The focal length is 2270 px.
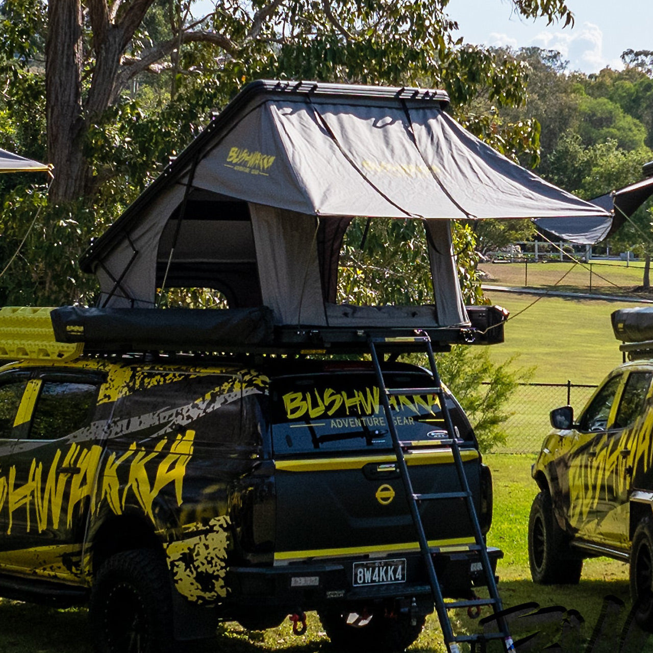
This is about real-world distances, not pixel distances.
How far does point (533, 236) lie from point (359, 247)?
5774 centimetres

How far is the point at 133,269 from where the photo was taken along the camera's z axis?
16672 mm

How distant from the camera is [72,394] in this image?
46.8ft

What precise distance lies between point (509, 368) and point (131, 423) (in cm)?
4780

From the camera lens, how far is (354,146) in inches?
549

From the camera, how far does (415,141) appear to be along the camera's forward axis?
14594 millimetres

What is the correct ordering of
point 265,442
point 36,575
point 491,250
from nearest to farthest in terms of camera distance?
1. point 265,442
2. point 36,575
3. point 491,250

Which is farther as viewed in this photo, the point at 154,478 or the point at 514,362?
the point at 514,362

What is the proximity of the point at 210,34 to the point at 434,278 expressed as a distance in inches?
634

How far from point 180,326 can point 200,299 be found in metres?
12.7

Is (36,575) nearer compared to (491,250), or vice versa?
(36,575)

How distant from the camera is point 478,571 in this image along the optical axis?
1262 cm

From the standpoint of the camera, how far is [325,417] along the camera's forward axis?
12258 millimetres

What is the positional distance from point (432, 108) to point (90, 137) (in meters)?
11.8

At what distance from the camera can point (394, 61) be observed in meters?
27.4

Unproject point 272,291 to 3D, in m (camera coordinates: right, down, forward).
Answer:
(-0.33, -0.21, 13.70)

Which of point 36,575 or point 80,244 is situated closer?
point 36,575

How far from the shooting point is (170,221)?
17406 millimetres

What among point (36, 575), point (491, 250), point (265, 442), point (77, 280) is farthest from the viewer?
point (491, 250)

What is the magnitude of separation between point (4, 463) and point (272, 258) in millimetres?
2391

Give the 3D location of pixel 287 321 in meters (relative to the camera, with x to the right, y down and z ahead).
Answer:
(-0.23, -0.03, 13.51)

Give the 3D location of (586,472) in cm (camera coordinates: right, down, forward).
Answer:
(207, 116, 1803)

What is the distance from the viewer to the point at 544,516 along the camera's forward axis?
1955 cm
